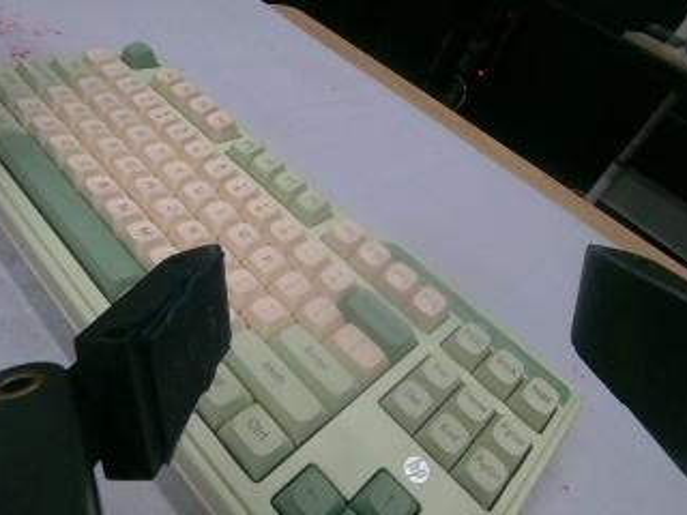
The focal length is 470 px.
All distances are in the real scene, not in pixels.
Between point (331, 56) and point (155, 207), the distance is 36.7 cm.
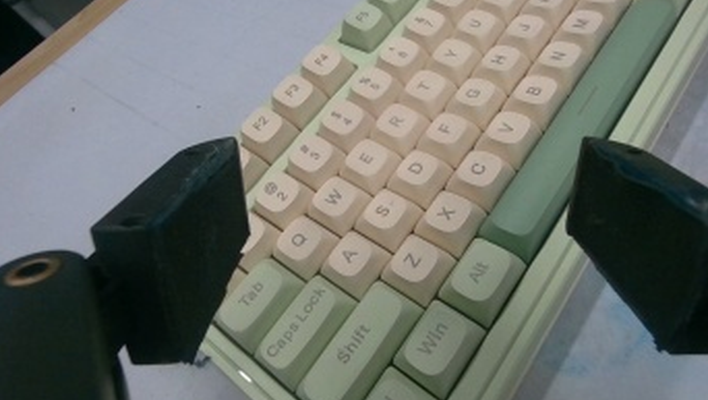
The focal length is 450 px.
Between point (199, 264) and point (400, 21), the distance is 15.4 cm.
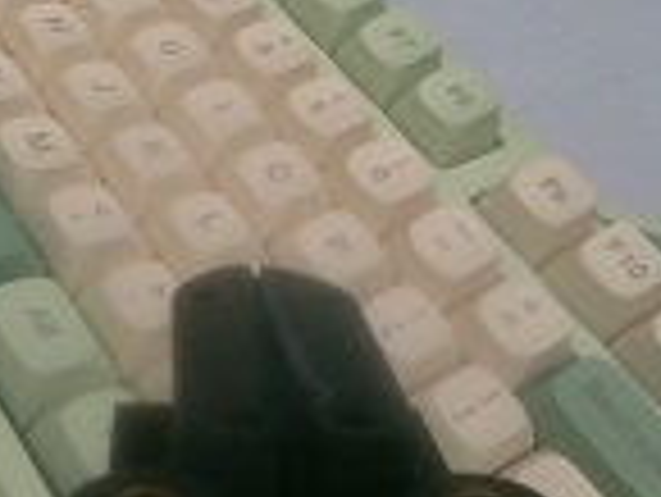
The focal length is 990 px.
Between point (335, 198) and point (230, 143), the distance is 2.3 cm.
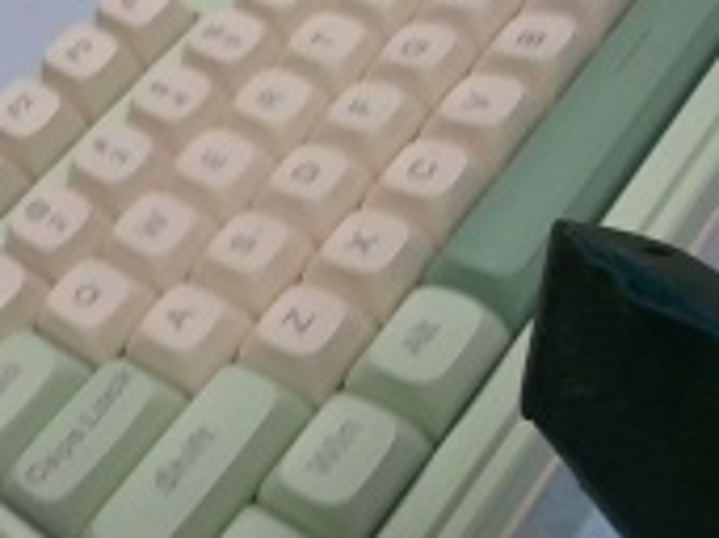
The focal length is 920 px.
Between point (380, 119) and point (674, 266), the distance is 9.0 cm.
